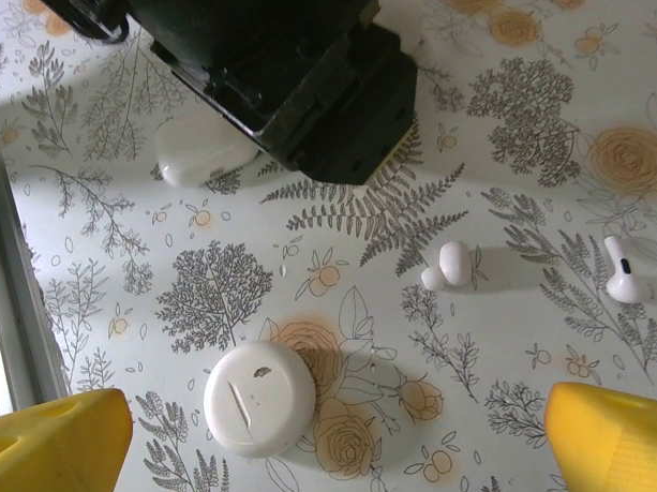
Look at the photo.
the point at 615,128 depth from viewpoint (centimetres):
21.8
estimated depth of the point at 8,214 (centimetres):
26.2
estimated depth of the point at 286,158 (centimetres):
14.4
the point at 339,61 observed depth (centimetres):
13.2
